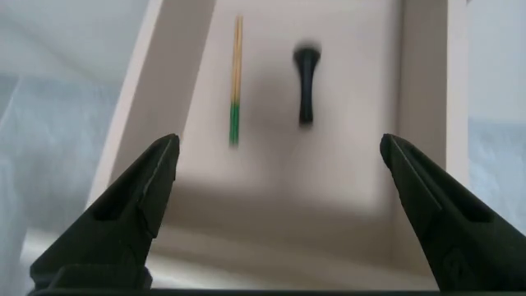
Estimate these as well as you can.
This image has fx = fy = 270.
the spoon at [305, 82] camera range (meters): 0.444
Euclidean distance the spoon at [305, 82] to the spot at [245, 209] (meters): 0.226
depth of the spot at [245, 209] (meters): 0.409
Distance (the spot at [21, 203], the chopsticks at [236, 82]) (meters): 0.972
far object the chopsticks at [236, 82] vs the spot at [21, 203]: spot at [21, 203]
